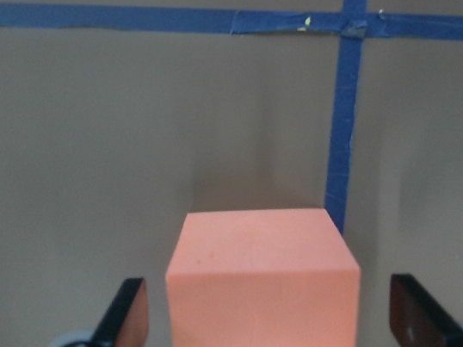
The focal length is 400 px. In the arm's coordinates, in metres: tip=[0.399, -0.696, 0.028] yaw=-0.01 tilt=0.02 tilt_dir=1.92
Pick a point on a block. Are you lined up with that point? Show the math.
Block: pixel (262, 274)
Where the gripper would land: (265, 285)
Gap right in the picture ≈ -0.002 m
Gap up in the picture ≈ 0.021 m
Picture right, in the arm's axes = (cos(yaw), sin(yaw)) = (cos(-0.01), sin(-0.01)) = (1.000, -0.010)
Picture up, in the arm's axes = (-sin(yaw), cos(yaw)) = (0.010, 1.000)
Move = gap right × picture right + gap up × picture up = -0.002 × (1.000, -0.010) + 0.021 × (0.010, 1.000) = (-0.002, 0.021) m
Goal = tip + move = (0.399, -0.696) + (-0.002, 0.021) = (0.397, -0.675) m
Distance to move = √((-0.002)² + 0.021²) = 0.021 m
Lined up (within 0.02 m)? 0.021 ≥ 0.02, so no
